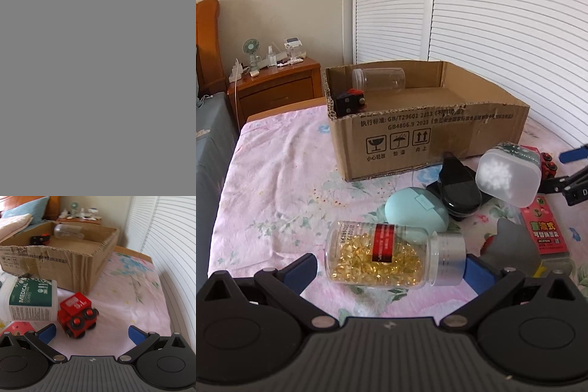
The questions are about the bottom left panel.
The image puts the spot at (101, 254) at a depth of 182 millimeters.
The image puts the red toy train @ (77, 314) at a depth of 138 millimeters.
The image puts the white medical cotton tub @ (28, 300) at a depth of 114 millimeters.
The image puts the spot at (139, 306) at a depth of 194 millimeters.
The image puts the spot at (86, 267) at a depth of 148 millimeters.
